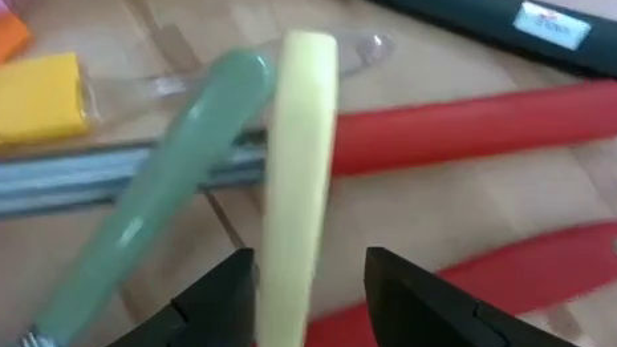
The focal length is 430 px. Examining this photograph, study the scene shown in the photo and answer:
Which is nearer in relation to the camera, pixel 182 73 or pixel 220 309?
pixel 220 309

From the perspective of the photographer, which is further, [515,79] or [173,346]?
[515,79]

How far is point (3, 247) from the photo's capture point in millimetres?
147

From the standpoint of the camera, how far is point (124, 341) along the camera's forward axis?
0.059 m

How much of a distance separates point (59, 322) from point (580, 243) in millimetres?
162

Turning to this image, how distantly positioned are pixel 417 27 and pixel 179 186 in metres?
0.111

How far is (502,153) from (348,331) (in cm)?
8.1

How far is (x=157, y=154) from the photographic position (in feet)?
0.401

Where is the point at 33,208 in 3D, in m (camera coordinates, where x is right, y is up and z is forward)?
(-0.079, -0.010, 0.118)

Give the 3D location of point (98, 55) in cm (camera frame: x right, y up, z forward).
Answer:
(-8.2, 4.6, 16.5)

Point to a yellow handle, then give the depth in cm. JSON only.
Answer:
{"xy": [295, 200], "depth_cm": 10.2}

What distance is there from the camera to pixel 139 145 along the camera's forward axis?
0.422 feet

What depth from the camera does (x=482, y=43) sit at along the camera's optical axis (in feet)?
0.563

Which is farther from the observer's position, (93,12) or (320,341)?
(93,12)

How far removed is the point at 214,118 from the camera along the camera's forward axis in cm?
12.0

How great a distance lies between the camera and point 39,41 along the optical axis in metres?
0.165

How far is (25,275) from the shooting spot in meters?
0.146

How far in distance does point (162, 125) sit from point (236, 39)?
0.145ft
